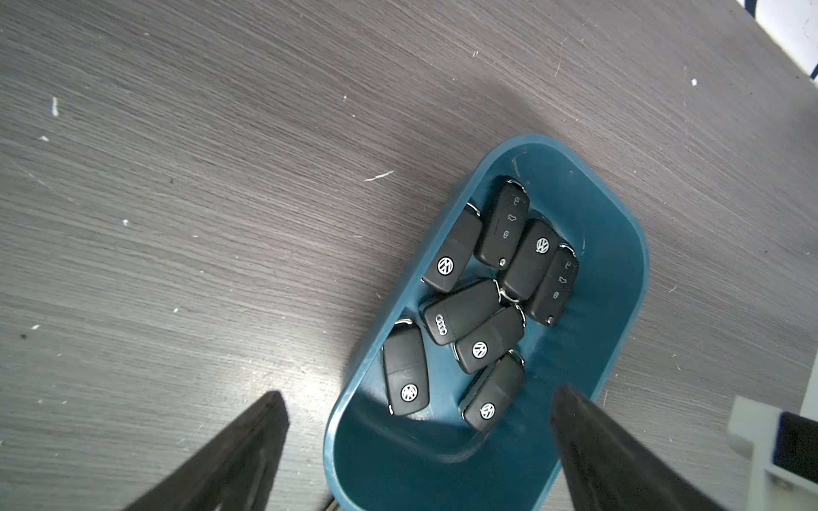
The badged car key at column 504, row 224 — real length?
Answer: About 6.6 cm.
